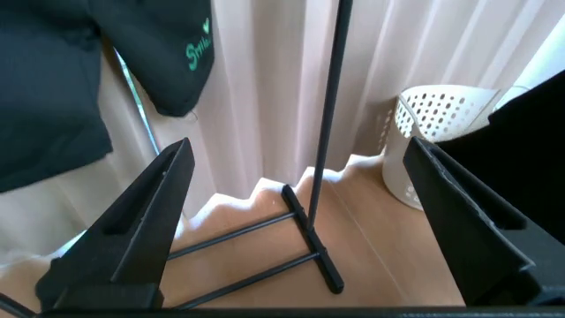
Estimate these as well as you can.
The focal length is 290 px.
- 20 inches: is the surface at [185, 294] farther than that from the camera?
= Yes
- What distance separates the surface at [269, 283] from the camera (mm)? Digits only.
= 881
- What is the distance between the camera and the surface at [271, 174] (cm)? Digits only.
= 109.4
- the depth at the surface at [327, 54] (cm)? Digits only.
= 84.3
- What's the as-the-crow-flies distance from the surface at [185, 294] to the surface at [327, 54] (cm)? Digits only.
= 82.1
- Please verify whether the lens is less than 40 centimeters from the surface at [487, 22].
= No
